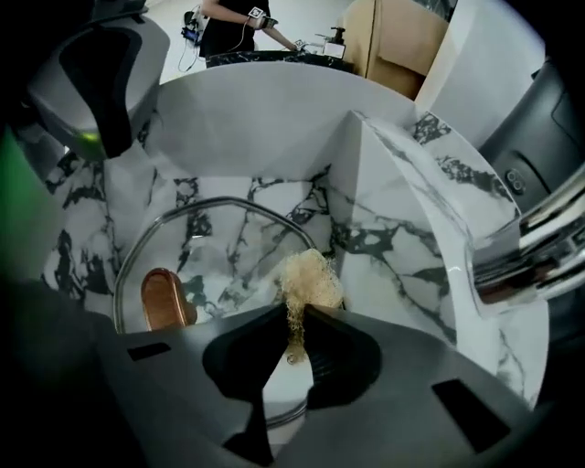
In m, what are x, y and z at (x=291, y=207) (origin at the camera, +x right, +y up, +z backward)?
(-0.007, 0.044, -0.209)

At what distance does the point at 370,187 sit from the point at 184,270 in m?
0.227

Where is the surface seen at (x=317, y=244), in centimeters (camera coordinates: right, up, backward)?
(3.0, -1.1, -18.8)

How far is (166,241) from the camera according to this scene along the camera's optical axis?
156 mm

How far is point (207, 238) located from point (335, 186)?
0.194m

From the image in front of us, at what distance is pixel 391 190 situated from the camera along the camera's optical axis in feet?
0.270

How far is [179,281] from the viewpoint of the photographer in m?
0.082

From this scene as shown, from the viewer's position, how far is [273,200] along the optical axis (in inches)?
8.30

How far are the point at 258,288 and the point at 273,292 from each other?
0.019 meters

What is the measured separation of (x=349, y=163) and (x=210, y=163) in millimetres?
214

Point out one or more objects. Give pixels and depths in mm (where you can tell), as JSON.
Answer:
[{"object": "faucet", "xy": [527, 249]}, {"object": "scrubber", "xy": [310, 279], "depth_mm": 121}]

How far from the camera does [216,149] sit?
6.82 inches

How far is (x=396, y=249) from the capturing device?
7.8 cm

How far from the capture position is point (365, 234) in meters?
0.116

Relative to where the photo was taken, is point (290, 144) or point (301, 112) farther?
point (290, 144)

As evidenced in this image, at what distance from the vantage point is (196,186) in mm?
204

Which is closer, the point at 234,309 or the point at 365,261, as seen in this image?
the point at 365,261
